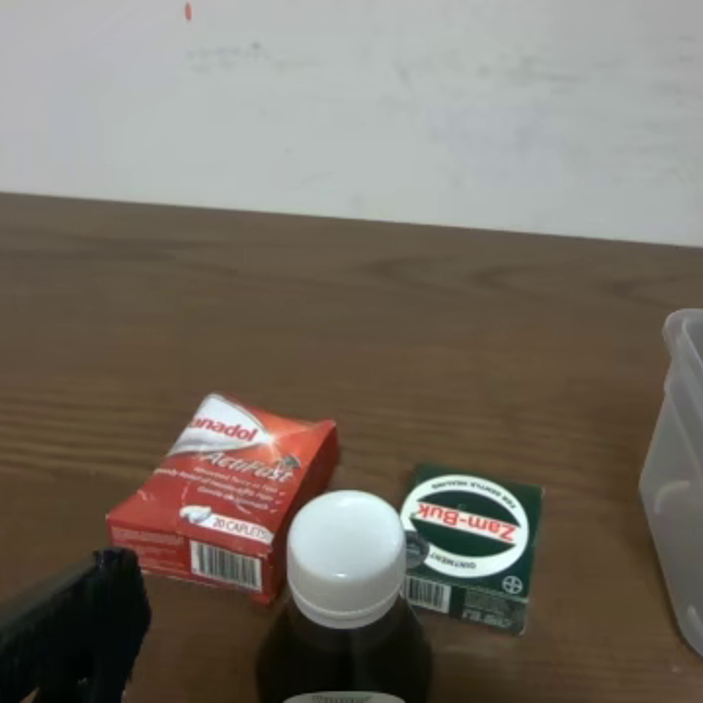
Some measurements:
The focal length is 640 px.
> Out of the green Zam-Buk box at pixel (467, 514) and the white cap at pixel (344, 539), which is farther from where the gripper's fingertips are?
The green Zam-Buk box.
> Would you say the dark bottle sits to the left of the claw? Write 1 for yes and 0 for no.
1
> With this view, which vertical direction should the gripper go to line up with the dark bottle?
Down.
